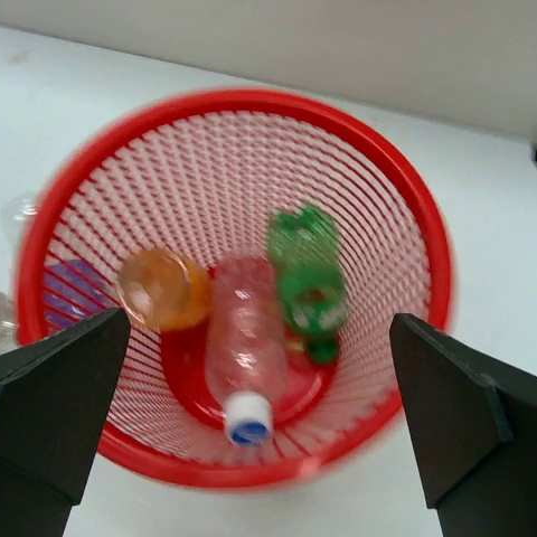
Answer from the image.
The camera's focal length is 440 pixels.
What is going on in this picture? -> A red mesh basket holding a few plastic bottles sits on a white surface, with dark gripper fingers reaching in from both sides.
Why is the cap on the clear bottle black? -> It isn't black; it's white and blue.
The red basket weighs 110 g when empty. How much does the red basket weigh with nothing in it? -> The red basket weighs 110 g when empty.
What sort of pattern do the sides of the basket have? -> The sides have a mesh pattern full of small openings.
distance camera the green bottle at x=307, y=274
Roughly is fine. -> Around 37 cm.
